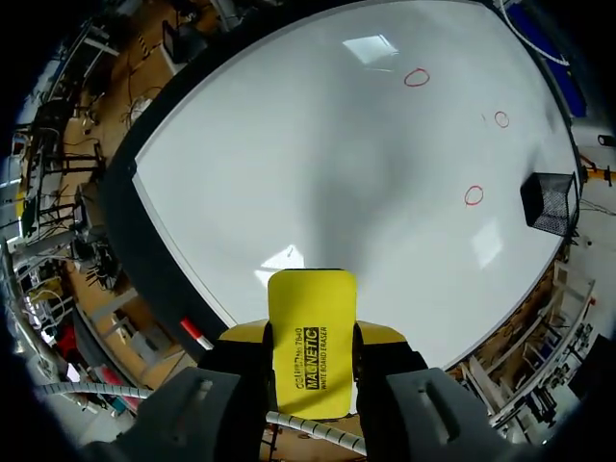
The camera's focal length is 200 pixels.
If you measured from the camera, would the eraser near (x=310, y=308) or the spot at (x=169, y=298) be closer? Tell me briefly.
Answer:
The eraser near (x=310, y=308) is closest.
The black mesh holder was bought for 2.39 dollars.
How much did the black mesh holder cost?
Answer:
2.39 dollars
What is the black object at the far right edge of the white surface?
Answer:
a black mesh holder
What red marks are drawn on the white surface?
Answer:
three small circles
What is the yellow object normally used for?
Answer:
wiping marker off a board
